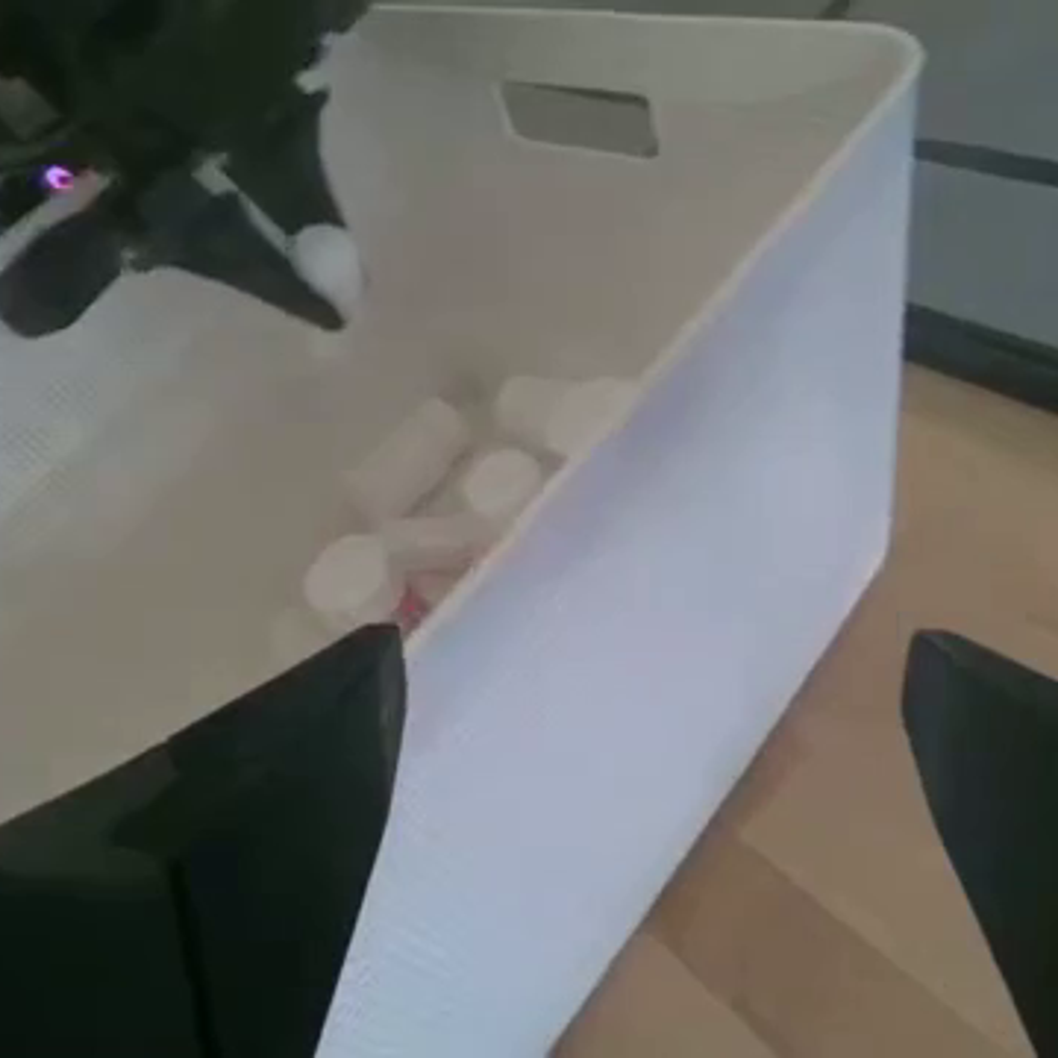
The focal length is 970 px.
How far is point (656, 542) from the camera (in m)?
0.24
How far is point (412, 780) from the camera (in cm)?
19.8
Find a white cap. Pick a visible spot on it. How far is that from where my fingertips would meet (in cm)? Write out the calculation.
Where the fingertips would meet: at (665, 697), depth ≈ 10.9 cm
White cap: at (354, 589), depth ≈ 39.4 cm
Ahead = object depth - fingertip depth = 39.4 - 10.9 = 28.5 cm
Right of the fingertips ≈ -9.8 cm
Down from the fingertips ≈ 0.5 cm
Distance = √(ahead² + right² + down²) = √(28.5² + (-9.8)² + 0.5²) = 30.1 cm
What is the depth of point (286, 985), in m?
0.08
